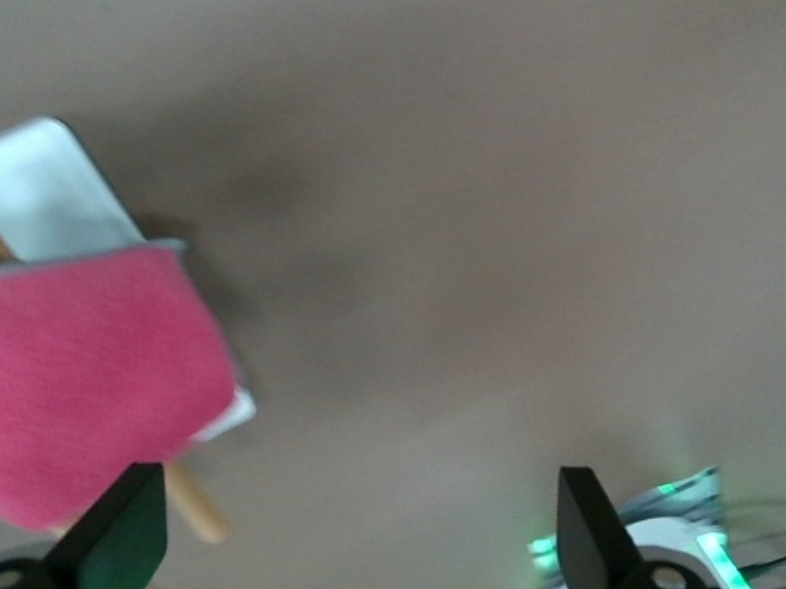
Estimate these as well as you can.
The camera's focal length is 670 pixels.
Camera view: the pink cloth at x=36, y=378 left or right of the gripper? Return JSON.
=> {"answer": "left"}
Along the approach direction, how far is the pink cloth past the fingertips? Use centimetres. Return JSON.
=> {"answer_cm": 13.0}
